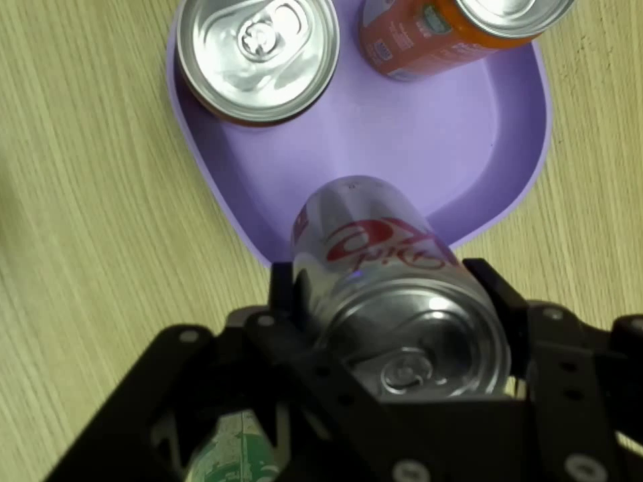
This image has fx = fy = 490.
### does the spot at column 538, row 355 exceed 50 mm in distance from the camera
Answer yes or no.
yes

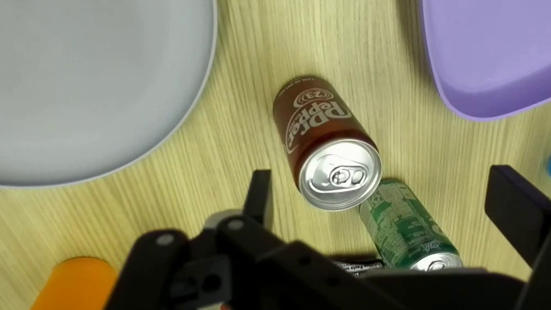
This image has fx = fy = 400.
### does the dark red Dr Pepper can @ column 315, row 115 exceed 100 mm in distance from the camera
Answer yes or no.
yes

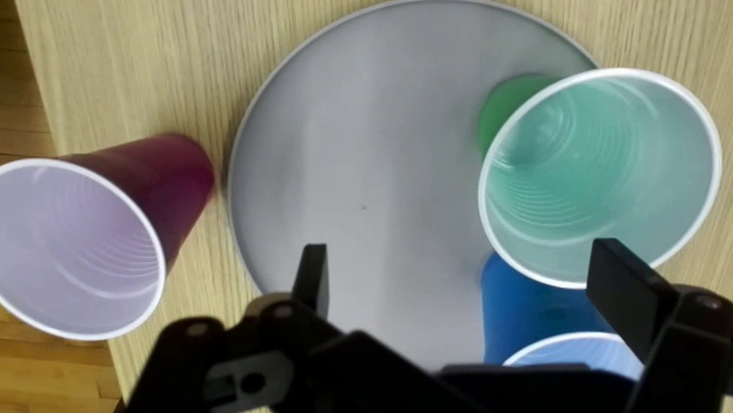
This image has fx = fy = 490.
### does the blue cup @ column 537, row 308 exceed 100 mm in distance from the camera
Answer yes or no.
yes

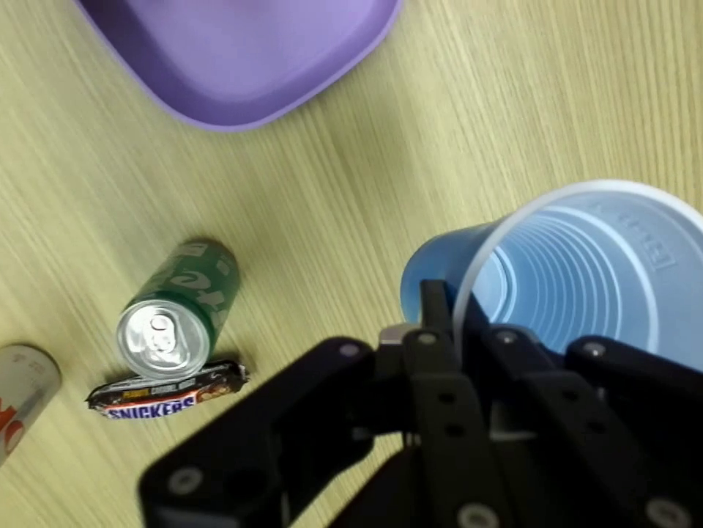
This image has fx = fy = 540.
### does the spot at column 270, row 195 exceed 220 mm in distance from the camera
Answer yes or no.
yes

